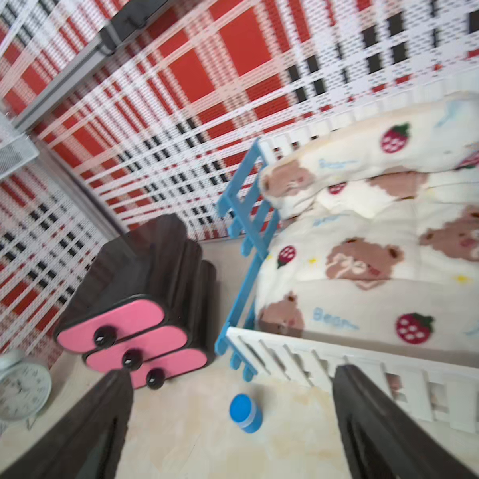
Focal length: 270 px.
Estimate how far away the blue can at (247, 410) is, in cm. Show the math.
Actual size ≈ 3.4 cm
Endpoints: (236, 423), (256, 402)
Size in pixels = √((256 − 236)² + (423 − 402)²) = 29 px
Distance = focal length × actual size / size in pixels = 270 × 3.4 / 29 = 31.7 cm
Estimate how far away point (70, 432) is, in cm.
6.5
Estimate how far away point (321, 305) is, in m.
0.32
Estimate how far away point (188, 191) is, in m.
0.71
